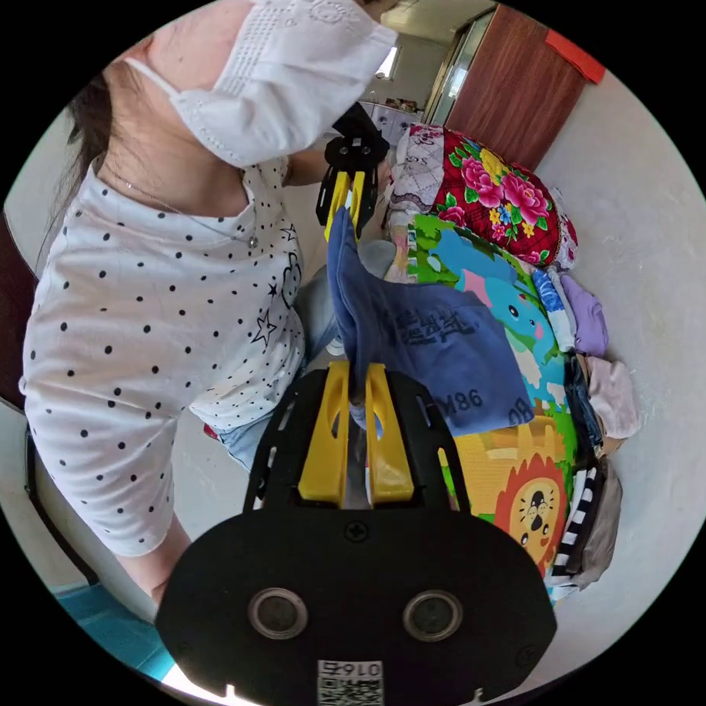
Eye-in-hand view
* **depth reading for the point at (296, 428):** 0.077 meters
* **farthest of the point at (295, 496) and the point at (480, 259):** the point at (480, 259)
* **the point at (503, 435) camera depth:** 0.395 meters
